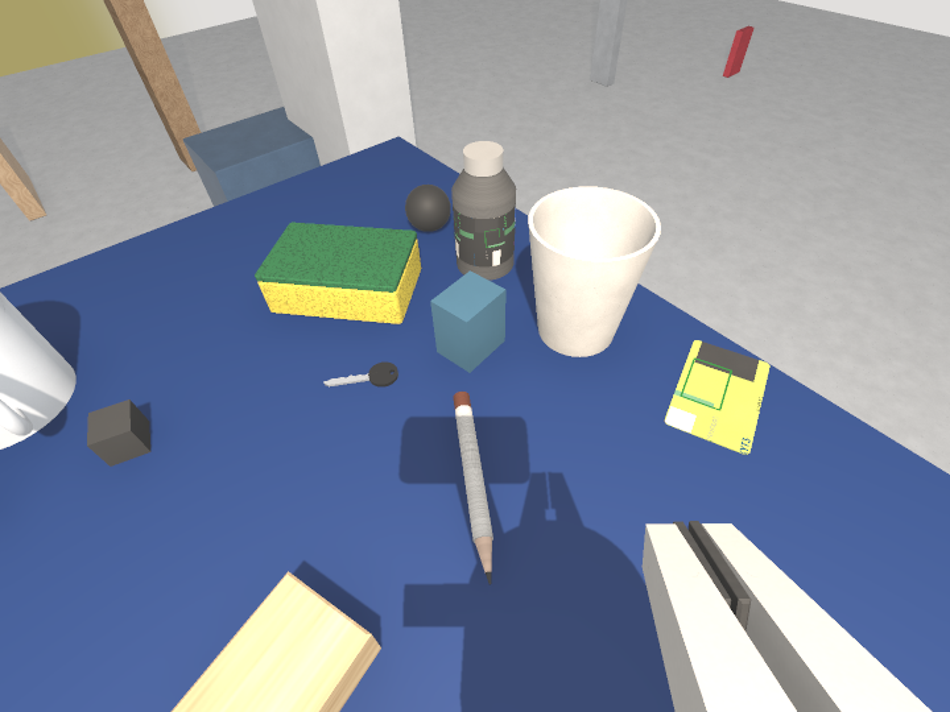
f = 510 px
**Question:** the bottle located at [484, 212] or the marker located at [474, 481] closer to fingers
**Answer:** marker

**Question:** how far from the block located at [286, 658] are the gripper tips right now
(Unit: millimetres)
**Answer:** 206

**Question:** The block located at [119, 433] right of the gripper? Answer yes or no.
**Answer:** no

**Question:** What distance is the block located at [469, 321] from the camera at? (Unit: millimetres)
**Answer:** 339

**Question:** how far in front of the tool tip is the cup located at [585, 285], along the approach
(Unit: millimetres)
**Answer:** 234

